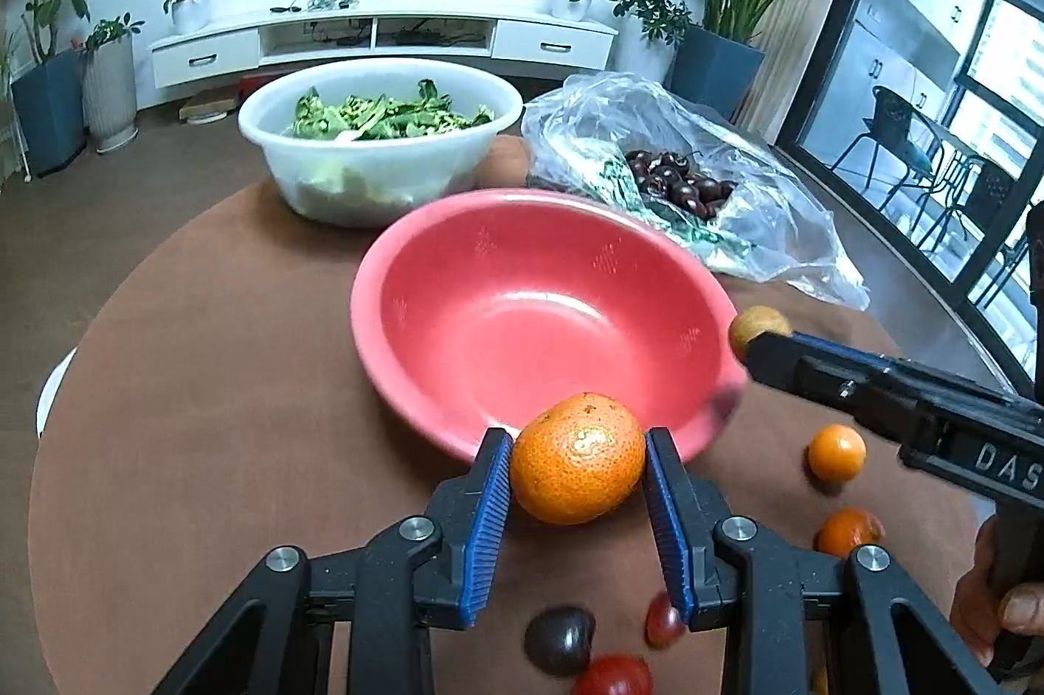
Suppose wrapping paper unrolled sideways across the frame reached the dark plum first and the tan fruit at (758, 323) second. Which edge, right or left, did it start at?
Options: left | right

left

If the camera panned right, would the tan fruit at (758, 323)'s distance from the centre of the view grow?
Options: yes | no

no

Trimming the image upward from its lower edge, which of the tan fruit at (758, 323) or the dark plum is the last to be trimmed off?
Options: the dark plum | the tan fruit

the tan fruit

